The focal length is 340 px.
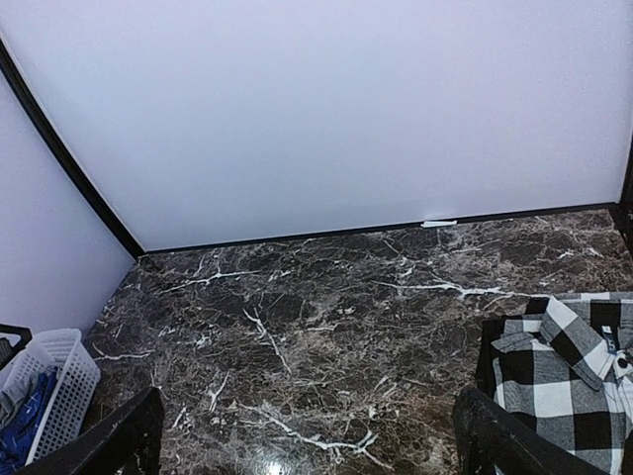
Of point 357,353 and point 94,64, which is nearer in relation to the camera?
point 357,353

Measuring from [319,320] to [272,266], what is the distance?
0.174 meters

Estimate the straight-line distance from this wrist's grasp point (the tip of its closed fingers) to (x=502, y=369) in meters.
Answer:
0.283

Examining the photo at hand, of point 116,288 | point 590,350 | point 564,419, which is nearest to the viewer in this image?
point 564,419

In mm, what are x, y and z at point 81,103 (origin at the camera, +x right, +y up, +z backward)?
(-504, 300, -599)

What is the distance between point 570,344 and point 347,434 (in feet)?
0.876

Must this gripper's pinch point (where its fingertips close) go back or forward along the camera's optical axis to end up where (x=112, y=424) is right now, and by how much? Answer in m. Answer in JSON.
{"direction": "back", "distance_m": 0.026}

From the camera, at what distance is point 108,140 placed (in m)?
0.658

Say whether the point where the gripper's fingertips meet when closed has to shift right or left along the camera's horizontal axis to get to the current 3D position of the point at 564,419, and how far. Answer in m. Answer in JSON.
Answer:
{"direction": "right", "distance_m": 0.232}

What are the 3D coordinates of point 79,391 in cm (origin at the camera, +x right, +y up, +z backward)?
(-43.0, -28.8, -49.4)

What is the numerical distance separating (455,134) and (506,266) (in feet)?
0.704

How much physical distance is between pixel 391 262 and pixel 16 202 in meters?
0.843

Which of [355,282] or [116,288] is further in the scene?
[116,288]

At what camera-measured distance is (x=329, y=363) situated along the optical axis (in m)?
0.438

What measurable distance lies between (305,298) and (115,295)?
557 mm

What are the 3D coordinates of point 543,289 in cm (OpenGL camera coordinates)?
(32.4, -7.0, -38.5)

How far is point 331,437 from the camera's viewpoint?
357mm

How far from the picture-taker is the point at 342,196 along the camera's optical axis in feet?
2.008

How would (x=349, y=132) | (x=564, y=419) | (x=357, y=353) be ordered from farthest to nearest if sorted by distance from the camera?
(x=349, y=132)
(x=357, y=353)
(x=564, y=419)

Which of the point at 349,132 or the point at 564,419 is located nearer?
the point at 564,419

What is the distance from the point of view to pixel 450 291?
44.9 cm

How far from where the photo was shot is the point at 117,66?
0.520m

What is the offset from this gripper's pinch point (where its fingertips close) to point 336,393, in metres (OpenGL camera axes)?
(0.037, -0.146, -0.308)

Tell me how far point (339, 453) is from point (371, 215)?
418 mm

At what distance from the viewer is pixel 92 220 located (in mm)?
812

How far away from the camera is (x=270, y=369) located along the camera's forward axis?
46.4cm

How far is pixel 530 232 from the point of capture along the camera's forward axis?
1.509 ft
